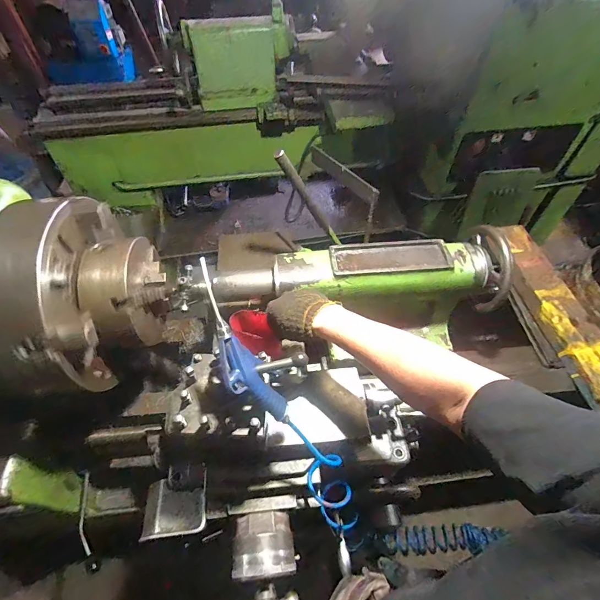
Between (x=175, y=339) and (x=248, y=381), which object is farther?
(x=175, y=339)

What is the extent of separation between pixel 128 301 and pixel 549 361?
3.397 ft

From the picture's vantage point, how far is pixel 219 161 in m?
1.682

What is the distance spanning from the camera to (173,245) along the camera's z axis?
6.676 feet

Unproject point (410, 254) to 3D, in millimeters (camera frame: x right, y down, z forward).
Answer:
(239, -98, 746)

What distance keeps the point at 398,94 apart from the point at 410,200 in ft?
1.794

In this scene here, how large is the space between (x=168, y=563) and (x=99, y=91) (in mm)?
2024

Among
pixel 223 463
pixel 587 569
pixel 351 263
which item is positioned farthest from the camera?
pixel 351 263

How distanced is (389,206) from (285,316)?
5.610 feet

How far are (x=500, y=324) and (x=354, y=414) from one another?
677 mm

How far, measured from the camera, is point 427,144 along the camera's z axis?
1749 millimetres

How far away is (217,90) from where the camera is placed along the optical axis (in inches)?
57.02

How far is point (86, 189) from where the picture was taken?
5.393ft

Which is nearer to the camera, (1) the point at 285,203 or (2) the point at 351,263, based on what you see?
(2) the point at 351,263

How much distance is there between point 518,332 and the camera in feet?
3.318

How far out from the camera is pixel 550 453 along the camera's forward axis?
285 millimetres

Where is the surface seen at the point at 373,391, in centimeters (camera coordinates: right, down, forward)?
(14.4, 18.0, 67.5)

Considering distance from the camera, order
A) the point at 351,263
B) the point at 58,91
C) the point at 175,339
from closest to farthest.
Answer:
the point at 351,263, the point at 175,339, the point at 58,91

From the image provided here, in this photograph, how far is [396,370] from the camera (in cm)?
46.8

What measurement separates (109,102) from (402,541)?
2290 millimetres

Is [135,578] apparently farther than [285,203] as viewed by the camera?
No

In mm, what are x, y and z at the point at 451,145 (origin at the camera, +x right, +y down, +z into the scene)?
(710, -725, 1617)

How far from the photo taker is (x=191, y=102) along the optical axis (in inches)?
58.33
